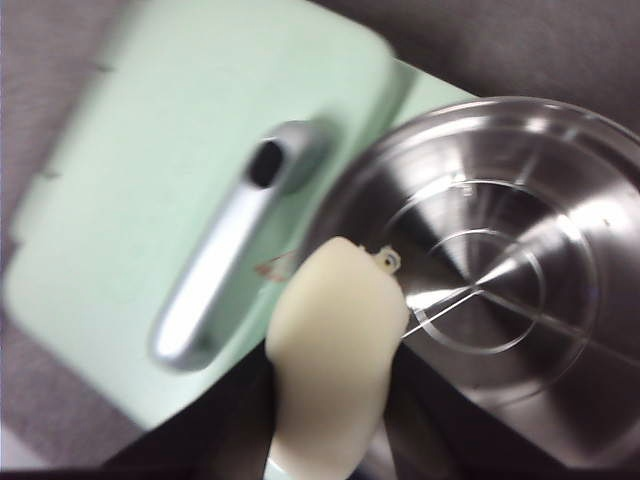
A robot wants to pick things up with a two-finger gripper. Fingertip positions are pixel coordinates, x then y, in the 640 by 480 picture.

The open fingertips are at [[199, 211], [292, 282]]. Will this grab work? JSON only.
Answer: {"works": true}

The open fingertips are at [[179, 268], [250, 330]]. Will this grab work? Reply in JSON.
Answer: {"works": true}

